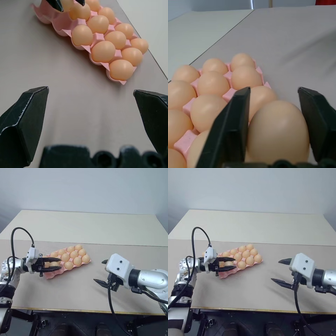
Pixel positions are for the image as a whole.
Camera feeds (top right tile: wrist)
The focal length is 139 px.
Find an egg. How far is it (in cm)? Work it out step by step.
Pixel: (278, 132)
Edges: (248, 129), (308, 135)
Apparent size = √((308 − 248)² + (135 − 129)²) = 60 px
True size ≈ 3.3 cm
Distance from the camera = focal length × true size / apparent size = 139 × 3.3 / 60 = 7.6 cm
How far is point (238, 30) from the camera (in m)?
0.437
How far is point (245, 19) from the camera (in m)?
0.530
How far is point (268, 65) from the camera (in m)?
0.259
